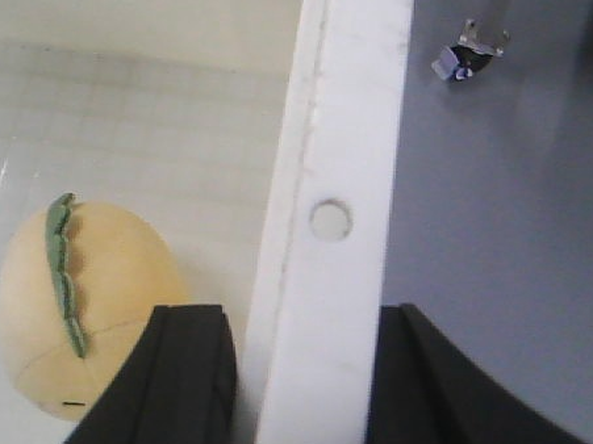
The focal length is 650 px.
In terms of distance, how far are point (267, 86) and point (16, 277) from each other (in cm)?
16.3

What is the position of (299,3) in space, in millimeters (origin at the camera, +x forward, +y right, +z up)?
(287, 1, 99)

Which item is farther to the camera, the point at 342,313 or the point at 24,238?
the point at 24,238

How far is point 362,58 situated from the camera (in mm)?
109

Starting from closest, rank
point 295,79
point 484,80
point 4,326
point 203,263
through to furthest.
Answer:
point 295,79 → point 4,326 → point 203,263 → point 484,80

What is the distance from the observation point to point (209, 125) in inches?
13.64

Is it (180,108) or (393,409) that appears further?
(180,108)

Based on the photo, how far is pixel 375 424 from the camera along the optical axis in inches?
3.29

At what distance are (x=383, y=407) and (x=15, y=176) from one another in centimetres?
30.8

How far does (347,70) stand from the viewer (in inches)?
4.23

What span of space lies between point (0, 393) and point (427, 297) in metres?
0.807

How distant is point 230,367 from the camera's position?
103 millimetres

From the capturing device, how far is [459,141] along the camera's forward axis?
105.0 cm

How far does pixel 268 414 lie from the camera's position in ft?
0.280

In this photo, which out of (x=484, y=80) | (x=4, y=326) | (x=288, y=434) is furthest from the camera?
(x=484, y=80)

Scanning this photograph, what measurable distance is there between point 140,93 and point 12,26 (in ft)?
0.256

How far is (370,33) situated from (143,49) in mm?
262

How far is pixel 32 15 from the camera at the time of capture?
33.2 cm

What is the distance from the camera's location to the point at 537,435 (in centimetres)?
7.5

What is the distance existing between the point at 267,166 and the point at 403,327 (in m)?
0.243

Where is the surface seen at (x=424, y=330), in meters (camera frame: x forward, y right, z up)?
(0.100, 0.019, -0.016)

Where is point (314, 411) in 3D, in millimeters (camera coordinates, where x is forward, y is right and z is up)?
(85, 2, -24)

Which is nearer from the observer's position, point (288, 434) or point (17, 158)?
point (288, 434)
